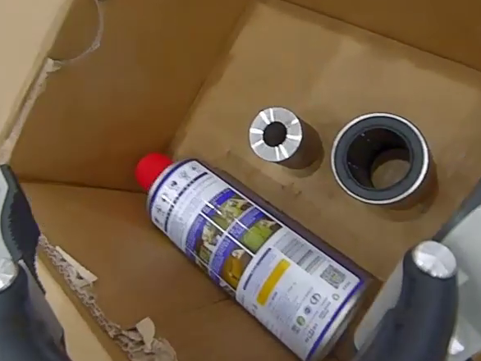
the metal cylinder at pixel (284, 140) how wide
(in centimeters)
3.6
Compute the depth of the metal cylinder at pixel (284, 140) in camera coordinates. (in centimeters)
28.4
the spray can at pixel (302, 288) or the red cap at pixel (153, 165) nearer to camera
spray can
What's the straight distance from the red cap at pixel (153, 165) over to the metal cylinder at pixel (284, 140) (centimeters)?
11.1
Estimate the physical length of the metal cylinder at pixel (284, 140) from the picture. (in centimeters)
5.7
